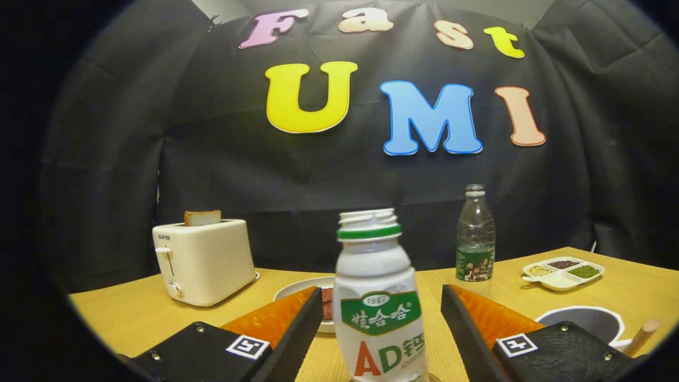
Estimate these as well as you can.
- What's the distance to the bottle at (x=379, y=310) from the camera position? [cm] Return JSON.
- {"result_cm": 10.8}
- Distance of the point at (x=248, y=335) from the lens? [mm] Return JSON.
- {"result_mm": 84}
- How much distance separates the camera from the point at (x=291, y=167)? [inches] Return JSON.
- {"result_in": 28.1}
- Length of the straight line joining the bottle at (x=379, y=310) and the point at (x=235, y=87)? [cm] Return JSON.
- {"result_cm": 93.2}
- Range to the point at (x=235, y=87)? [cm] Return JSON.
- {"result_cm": 75.4}
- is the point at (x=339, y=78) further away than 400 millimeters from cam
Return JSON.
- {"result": true}
